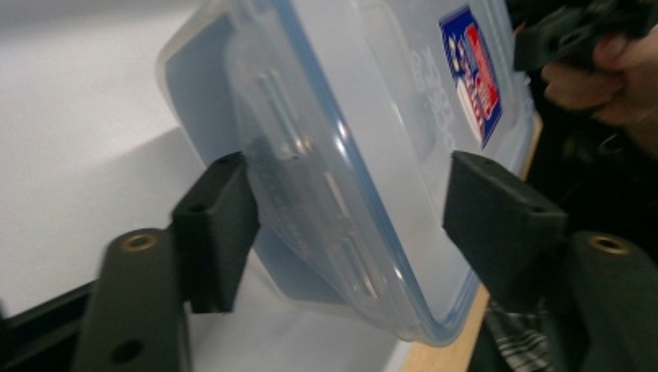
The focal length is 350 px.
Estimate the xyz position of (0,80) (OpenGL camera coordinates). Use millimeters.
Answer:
(-116, 37, -123)

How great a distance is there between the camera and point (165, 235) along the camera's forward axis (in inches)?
2.75

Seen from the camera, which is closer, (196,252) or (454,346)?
(196,252)

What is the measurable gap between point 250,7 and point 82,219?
0.10 meters

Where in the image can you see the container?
(374, 88)

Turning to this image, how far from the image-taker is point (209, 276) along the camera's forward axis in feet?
0.24

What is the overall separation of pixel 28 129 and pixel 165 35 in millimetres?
79

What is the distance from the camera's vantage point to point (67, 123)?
13.0cm

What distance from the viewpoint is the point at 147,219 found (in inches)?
5.17

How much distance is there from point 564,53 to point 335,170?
17.8 cm

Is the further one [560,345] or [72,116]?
[72,116]

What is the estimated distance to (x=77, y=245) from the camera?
0.378 feet

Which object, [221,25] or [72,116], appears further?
[72,116]

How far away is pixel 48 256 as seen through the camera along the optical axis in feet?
0.36

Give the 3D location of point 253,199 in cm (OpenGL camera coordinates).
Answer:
(-2.1, -0.4, -9.9)

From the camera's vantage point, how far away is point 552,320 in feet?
0.25

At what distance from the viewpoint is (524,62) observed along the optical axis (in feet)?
0.62

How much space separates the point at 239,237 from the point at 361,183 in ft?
0.11
